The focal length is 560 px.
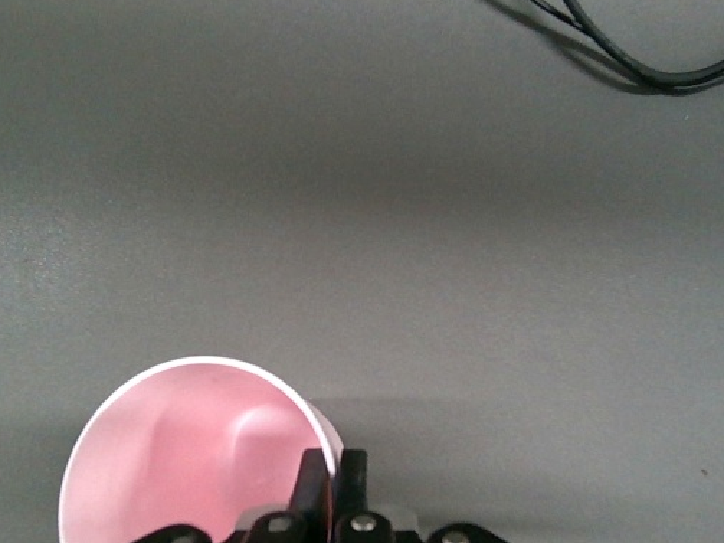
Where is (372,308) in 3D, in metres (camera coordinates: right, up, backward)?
(0.004, -0.016, -0.236)

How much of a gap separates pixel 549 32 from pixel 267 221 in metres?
0.154

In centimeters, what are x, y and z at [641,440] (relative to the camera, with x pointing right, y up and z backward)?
(11.7, -7.0, -22.9)

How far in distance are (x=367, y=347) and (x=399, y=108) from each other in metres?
0.106

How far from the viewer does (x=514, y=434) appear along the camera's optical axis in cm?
22.9

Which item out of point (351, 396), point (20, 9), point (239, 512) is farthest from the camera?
point (20, 9)

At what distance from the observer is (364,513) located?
0.394ft

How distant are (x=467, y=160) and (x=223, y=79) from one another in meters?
0.114

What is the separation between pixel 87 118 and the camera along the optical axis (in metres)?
0.247

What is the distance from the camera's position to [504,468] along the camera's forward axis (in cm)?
22.6

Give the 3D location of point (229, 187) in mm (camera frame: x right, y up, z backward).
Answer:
(-57, 36, -243)

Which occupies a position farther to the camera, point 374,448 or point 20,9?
point 20,9

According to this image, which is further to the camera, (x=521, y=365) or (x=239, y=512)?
(x=521, y=365)

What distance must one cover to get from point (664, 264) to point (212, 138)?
204mm

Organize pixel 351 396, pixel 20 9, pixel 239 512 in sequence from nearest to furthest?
pixel 239 512, pixel 351 396, pixel 20 9

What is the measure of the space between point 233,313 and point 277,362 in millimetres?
28

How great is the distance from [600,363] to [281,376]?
13.5 centimetres

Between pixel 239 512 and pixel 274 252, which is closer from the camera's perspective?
pixel 239 512

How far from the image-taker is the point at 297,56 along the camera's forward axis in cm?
25.3

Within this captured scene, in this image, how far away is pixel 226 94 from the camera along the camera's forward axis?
0.249 meters

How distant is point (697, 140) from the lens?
0.249 metres

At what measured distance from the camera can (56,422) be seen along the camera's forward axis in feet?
0.743

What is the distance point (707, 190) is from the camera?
0.246m
